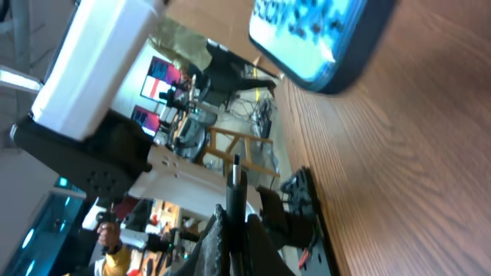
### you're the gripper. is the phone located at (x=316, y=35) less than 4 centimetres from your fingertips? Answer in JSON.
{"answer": false}

